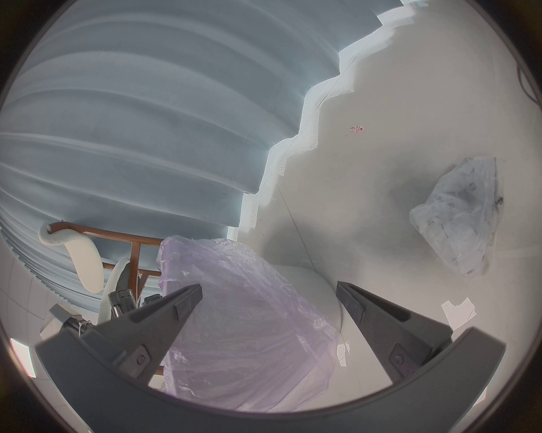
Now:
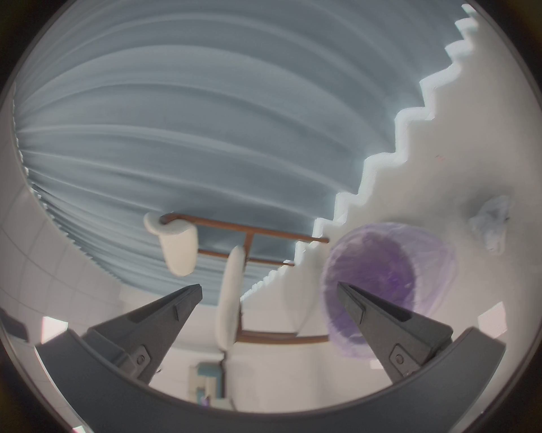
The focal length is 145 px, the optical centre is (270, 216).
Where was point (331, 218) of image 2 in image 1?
[236, 224]
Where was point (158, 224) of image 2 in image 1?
[46, 234]
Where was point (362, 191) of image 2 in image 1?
[264, 188]
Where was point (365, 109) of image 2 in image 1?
[252, 84]
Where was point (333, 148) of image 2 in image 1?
[218, 137]
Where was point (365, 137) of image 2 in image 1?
[255, 119]
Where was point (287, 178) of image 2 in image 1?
[174, 177]
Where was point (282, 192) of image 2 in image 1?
[170, 195]
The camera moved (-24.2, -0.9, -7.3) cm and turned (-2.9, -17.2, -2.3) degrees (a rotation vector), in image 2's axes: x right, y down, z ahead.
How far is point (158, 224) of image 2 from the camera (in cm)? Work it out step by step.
In image 1: (46, 234)
Lens distortion: too large to triangulate
Depth ≈ 37.3 cm
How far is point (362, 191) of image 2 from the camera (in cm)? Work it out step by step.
In image 1: (264, 188)
Lens distortion: too large to triangulate
Depth ≈ 51.2 cm
